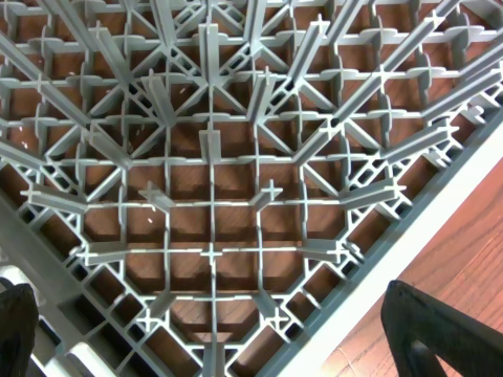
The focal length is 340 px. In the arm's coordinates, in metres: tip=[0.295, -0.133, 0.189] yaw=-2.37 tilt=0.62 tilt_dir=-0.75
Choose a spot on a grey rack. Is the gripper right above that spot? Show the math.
Grey rack: at (213, 157)
Where the gripper would land: (217, 274)
Error right in the picture ≈ -0.003 m
Error up in the picture ≈ 0.090 m
Picture right, in the arm's axes = (cos(yaw), sin(yaw)) = (cos(-2.37), sin(-2.37)) = (-0.717, -0.697)
Picture up, in the arm's axes = (-sin(yaw), cos(yaw)) = (0.697, -0.717)
Move = error right * picture right + error up * picture up = -0.003 * (-0.717, -0.697) + 0.090 * (0.697, -0.717) = (0.065, -0.062) m
New position = tip + move = (0.295, -0.133) + (0.065, -0.062) = (0.360, -0.195) m
Distance to move = sqrt(0.065^2 + (-0.062)^2) = 0.090 m
Lined up (within 0.02 m)? 0.090 >= 0.02, so no
